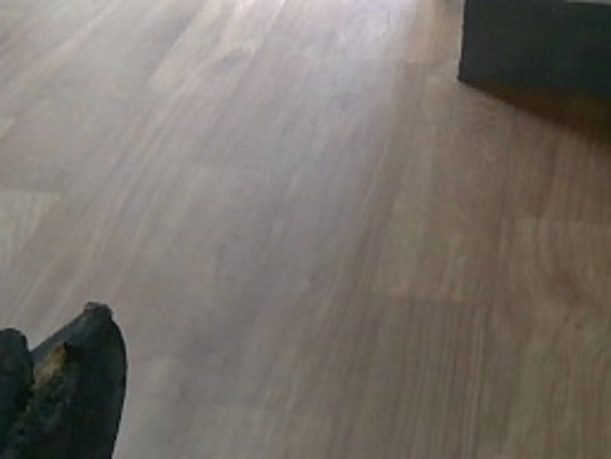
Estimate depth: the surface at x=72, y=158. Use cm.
102.3cm.

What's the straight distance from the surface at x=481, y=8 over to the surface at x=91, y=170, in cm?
42.9cm.

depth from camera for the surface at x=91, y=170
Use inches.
39.5in.

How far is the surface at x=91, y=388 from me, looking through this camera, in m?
0.093m.

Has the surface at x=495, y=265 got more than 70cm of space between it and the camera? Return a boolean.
True

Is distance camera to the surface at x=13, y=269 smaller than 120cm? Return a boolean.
True

